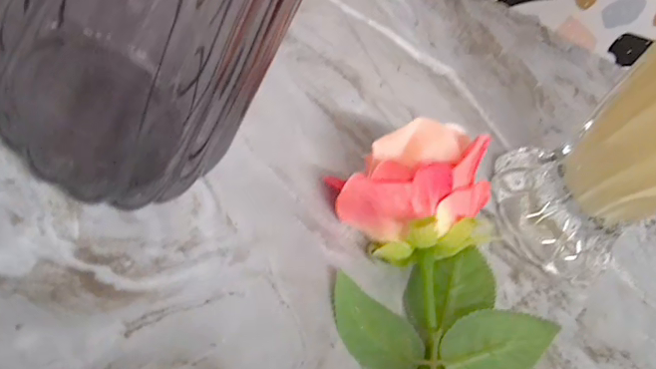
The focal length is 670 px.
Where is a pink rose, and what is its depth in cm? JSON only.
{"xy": [423, 188], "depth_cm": 30.5}
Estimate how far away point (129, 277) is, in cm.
25.5
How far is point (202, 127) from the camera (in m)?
0.23
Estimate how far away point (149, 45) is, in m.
0.20
